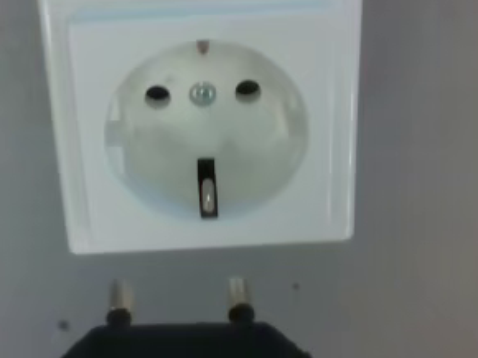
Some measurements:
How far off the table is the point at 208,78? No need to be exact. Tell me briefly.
It's 3 cm up.
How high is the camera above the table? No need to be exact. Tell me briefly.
It's 22 cm up.
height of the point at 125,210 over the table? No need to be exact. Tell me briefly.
It's 5 cm up.
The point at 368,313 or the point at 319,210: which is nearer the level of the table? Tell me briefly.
The point at 368,313 is lower.
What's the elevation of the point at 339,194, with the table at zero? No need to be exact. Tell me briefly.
It's 5 cm up.
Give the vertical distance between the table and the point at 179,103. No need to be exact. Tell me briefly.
Its height is 3 cm.
